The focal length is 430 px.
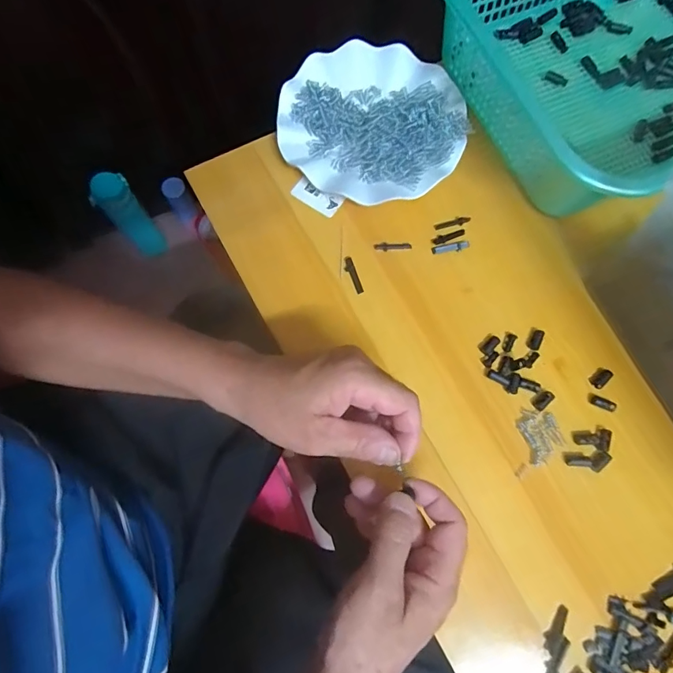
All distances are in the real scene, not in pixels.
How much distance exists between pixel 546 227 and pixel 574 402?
176mm

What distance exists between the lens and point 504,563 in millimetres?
354

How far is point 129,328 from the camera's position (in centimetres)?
31.3

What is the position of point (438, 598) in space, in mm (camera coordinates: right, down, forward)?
(61, 157, 258)

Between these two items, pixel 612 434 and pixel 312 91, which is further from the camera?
pixel 312 91

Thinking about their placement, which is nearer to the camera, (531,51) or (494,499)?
(494,499)

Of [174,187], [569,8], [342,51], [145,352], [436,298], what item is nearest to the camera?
[145,352]

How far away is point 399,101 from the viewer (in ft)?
1.468

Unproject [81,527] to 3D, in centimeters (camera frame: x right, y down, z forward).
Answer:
(-18.1, 13.6, 30.7)

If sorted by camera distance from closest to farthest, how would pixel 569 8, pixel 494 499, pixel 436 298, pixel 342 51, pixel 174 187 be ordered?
pixel 494 499 → pixel 436 298 → pixel 342 51 → pixel 569 8 → pixel 174 187

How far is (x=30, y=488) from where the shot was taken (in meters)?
0.269

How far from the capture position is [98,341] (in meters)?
0.300

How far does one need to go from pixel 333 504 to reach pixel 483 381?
0.364 meters

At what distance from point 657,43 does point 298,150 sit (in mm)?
431

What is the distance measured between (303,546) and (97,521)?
0.730 ft

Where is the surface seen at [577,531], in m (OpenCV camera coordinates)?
(0.199, 0.161, 0.356)

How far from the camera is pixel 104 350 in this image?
298 millimetres

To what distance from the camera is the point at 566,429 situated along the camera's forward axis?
376mm

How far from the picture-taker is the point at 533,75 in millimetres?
463

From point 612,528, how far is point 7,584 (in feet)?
1.412

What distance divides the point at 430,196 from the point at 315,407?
25.1 centimetres

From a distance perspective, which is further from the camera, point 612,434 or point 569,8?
point 569,8

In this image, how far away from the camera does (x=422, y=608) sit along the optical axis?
25.6 centimetres
